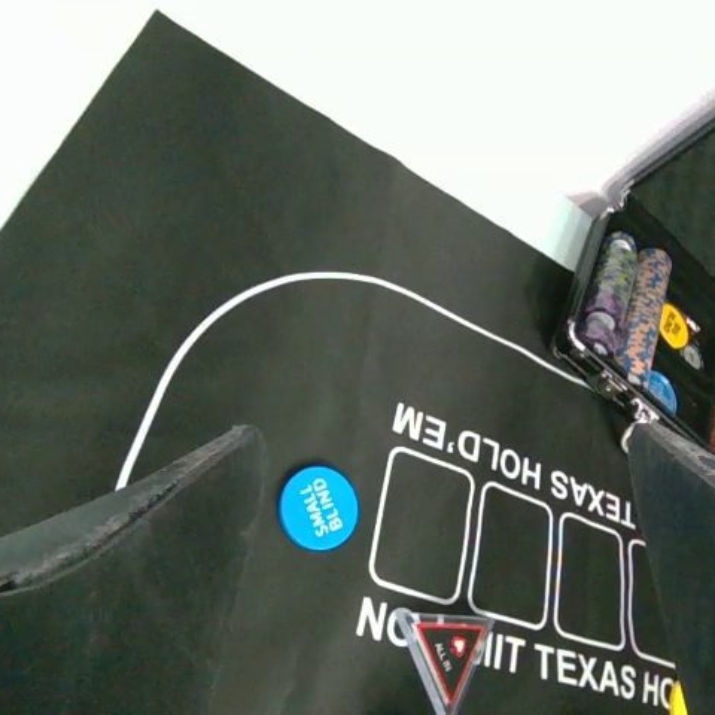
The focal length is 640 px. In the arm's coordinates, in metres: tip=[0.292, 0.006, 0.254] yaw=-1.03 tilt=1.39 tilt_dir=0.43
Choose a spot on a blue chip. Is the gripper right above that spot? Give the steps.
Blue chip: pixel (318, 498)
Spot straight below the gripper: (179, 574)
Error right in the picture ≈ 0.072 m
Error up in the picture ≈ 0.051 m
Picture right, in the arm's axes = (cos(yaw), sin(yaw)) = (cos(-1.03), sin(-1.03)) = (0.515, -0.857)
Picture up, in the arm's axes = (-sin(yaw), cos(yaw)) = (0.857, 0.515)
Move = error right × picture right + error up × picture up = 0.072 × (0.515, -0.857) + 0.051 × (0.857, 0.515) = (0.081, -0.035) m
Goal = tip + move = (0.292, 0.006) + (0.081, -0.035) = (0.373, -0.029) m
Distance to move = √(0.081² + (-0.035)²) = 0.088 m
Lined up (within 0.02 m)? 0.088 ≥ 0.02, so no
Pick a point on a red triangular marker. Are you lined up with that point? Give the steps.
Red triangular marker: pixel (444, 636)
Spot straight below the gripper: (179, 574)
Error right in the picture ≈ 0.163 m
Error up in the picture ≈ -0.024 m
Picture right, in the arm's axes = (cos(yaw), sin(yaw)) = (cos(-1.03), sin(-1.03)) = (0.515, -0.857)
Picture up, in the arm's axes = (-sin(yaw), cos(yaw)) = (0.857, 0.515)
Move = error right × picture right + error up × picture up = 0.163 × (0.515, -0.857) + (-0.024) × (0.857, 0.515) = (0.063, -0.152) m
Goal = tip + move = (0.292, 0.006) + (0.063, -0.152) = (0.355, -0.146) m
Distance to move = √(0.063² + (-0.152)²) = 0.165 m
Lined up (within 0.02 m)? 0.165 ≥ 0.02, so no
